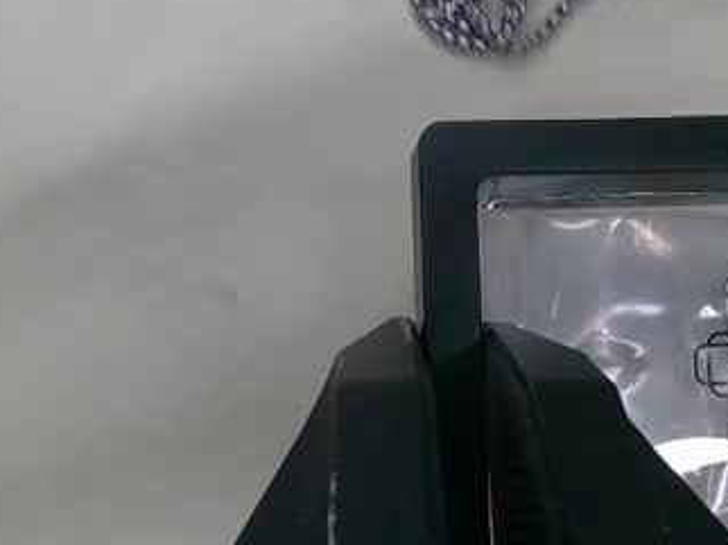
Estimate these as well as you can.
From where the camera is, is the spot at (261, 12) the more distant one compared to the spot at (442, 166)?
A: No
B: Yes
B
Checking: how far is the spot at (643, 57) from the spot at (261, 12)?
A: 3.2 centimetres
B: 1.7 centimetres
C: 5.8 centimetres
C
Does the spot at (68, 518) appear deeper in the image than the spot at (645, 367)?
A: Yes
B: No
A
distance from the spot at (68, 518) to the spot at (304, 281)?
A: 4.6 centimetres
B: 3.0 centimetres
A
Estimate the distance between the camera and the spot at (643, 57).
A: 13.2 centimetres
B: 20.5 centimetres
A
